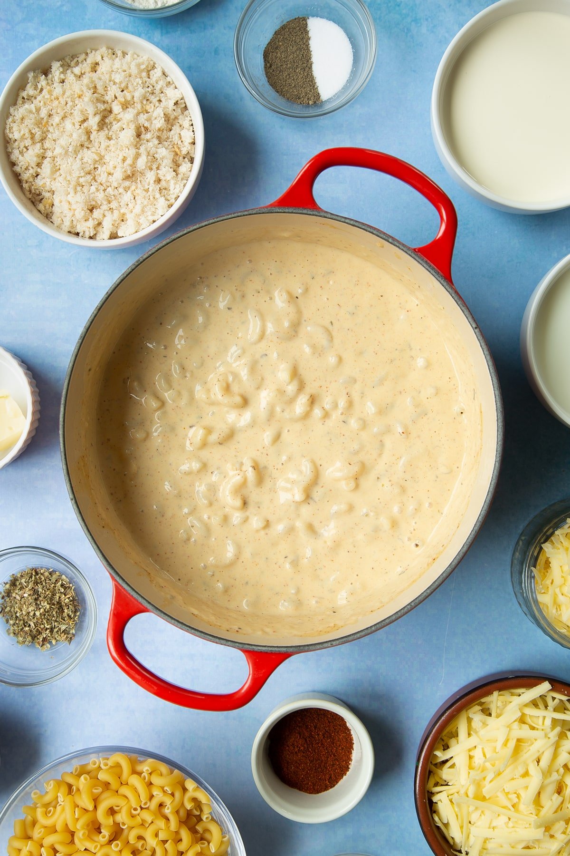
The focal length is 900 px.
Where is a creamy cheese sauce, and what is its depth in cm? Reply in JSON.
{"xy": [289, 435], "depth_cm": 53.8}
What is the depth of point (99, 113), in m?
0.554
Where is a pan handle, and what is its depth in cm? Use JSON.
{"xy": [174, 691], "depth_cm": 50.1}
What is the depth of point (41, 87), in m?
0.555
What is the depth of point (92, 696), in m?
0.599
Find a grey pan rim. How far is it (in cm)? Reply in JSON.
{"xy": [459, 552], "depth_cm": 49.0}
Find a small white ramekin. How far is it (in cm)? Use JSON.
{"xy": [327, 799], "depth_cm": 58.0}
